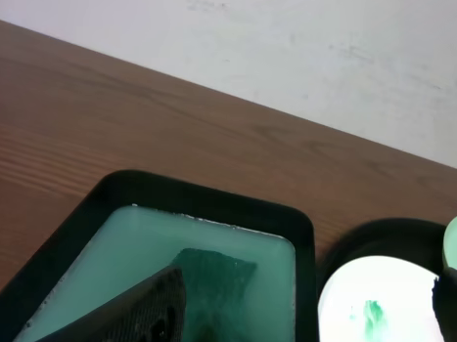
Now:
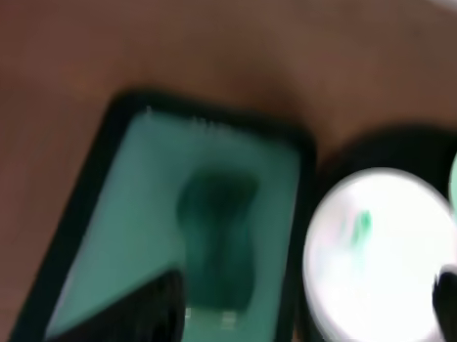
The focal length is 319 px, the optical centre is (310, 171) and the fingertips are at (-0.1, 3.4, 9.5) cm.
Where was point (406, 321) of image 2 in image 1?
out of view
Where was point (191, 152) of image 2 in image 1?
[179, 239]
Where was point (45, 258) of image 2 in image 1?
out of view
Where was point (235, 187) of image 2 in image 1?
[231, 262]
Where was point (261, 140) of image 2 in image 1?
[256, 235]
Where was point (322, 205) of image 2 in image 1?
[326, 289]
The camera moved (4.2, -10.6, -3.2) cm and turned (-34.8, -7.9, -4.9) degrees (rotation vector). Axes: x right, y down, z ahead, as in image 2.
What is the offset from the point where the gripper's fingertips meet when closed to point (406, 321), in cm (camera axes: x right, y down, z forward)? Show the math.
Same point in image 1: out of view, so can't triangulate
Depth ≈ 31.1 cm
Right of the camera ≈ 9.5 cm
Down from the camera ≈ 14.8 cm
Offset = (right, down, depth) − fingertips = (9.5, 14.8, 31.1) − (-0.1, 3.4, 9.5) = (9.6, 11.4, 21.6) cm
Between the fingers? no
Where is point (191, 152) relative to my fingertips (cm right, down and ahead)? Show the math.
Same point in image 1: (179, 239)
Lens distortion: small
Without the rotation = (179, 239) rotated by (34.8, 7.9, 4.9) degrees = (225, 28)
Disparity in y = 28 − 152 = -124 px
Pixels from centre = 28 − 171 = -143 px
Depth = (focal length × move down − pixels from centre × move ahead) ÷ disparity = (319 × (-10.6) − (-143) × (-3.2)) ÷ (-124) = (-3381.4 − 457.6) ÷ (-124) = -3839 ÷ (-124) = 31.0 cm
Right of the camera = (x − centre x) × depth ÷ focal length = (191 − 310) × 31.0 ÷ 319 = -11.6 cm
Down from the camera = (y − centre y) × depth ÷ focal length = (152 − 171) × 31.0 ÷ 319 = -1.8 cm
Offset = (right, down, depth) − fingertips = (-11.6, -1.8, 31.0) − (-0.1, 3.4, 9.5) = (-11.5, -5.2, 21.5) cm
Between the fingers? no
